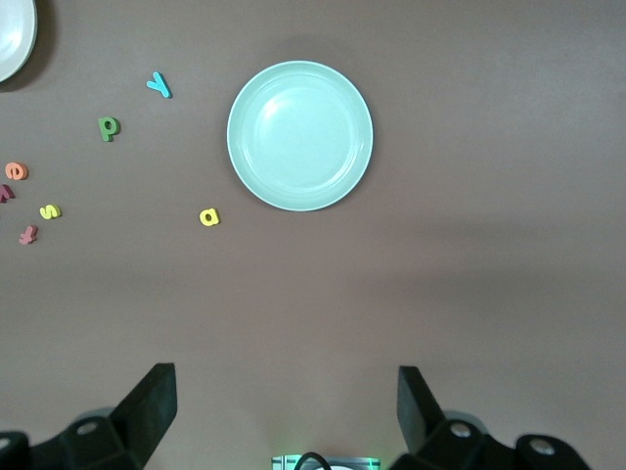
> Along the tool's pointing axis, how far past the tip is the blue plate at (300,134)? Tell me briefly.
38.9 cm ahead.
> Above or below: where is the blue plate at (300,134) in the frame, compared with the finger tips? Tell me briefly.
In the frame, the blue plate at (300,134) is above the finger tips.
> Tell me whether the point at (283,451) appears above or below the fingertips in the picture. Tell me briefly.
In the picture, the point at (283,451) is below the fingertips.
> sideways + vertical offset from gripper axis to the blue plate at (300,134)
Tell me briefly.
You'd move 0.6 cm left and 15.9 cm up.
